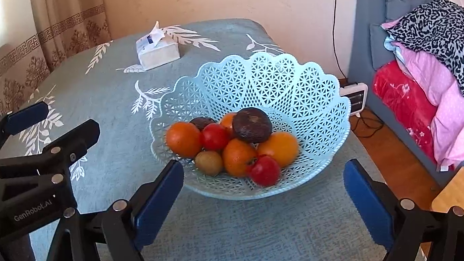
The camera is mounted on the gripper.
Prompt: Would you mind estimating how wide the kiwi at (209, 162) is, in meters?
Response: Approximately 0.028 m

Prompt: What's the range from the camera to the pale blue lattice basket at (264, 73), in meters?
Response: Approximately 0.297 m

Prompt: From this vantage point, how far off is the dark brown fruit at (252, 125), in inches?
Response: Approximately 7.5 in

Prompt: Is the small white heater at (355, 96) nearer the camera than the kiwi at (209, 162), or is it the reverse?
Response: The kiwi

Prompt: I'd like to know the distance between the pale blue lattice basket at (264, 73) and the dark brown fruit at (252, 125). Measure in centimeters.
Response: Approximately 12.4 cm

